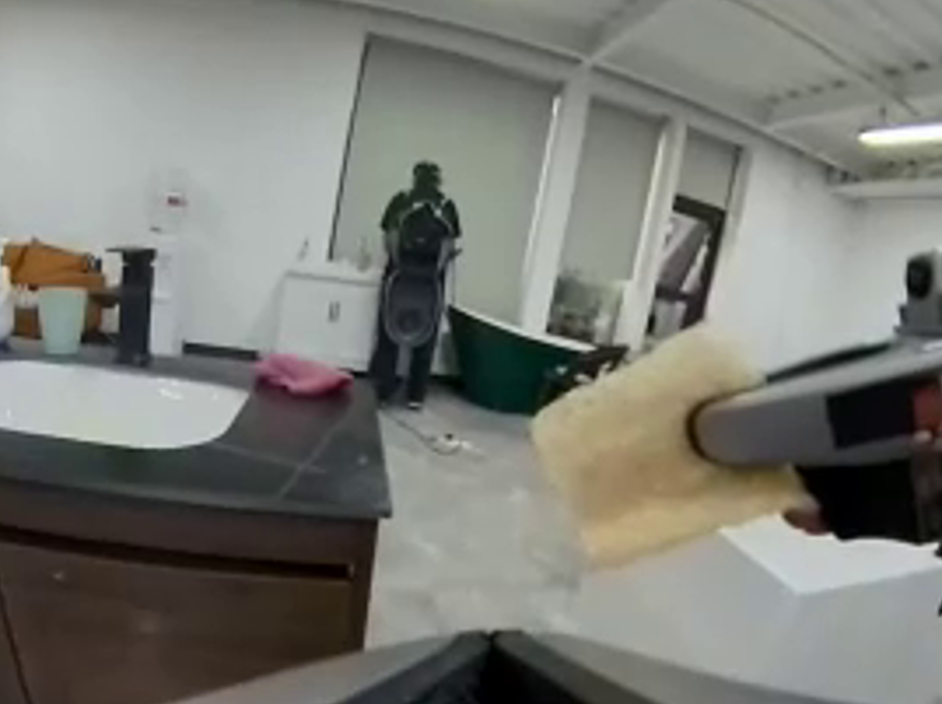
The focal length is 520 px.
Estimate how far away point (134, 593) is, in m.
0.441
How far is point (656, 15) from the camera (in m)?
2.845
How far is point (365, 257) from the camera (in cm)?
387.9
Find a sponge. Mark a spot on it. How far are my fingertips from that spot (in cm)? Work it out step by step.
Where the fingertips would meet: pixel (511, 628), depth ≈ 11.0 cm
Sponge: pixel (625, 467), depth ≈ 19.6 cm
Ahead = object depth - fingertip depth = 19.6 - 11.0 = 8.6 cm
Right of the fingertips ≈ 4.9 cm
Down from the fingertips ≈ -2.2 cm
Total distance = √(ahead² + right² + down²) = √(8.6² + 4.9² + (-2.2)²) = 10.1 cm
